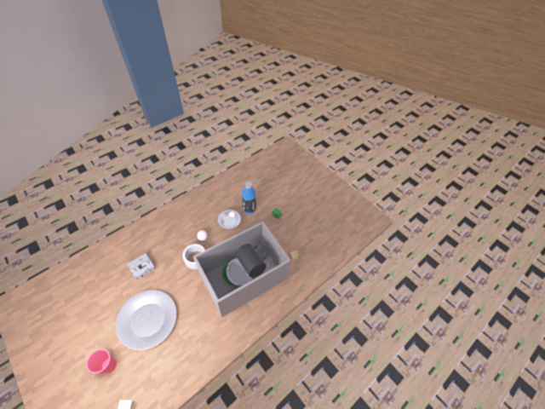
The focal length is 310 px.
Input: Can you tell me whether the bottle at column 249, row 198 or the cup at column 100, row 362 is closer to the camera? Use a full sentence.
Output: Weighing the bottle at column 249, row 198 against the cup at column 100, row 362 for camera distance, the nearer is the cup.
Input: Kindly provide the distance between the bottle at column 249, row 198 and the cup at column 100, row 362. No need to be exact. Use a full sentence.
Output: The direct distance between the bottle at column 249, row 198 and the cup at column 100, row 362 works out to 0.8 metres.
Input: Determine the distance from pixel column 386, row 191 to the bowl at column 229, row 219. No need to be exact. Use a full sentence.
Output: Pixel column 386, row 191 and the bowl at column 229, row 219 are 1.7 metres apart.
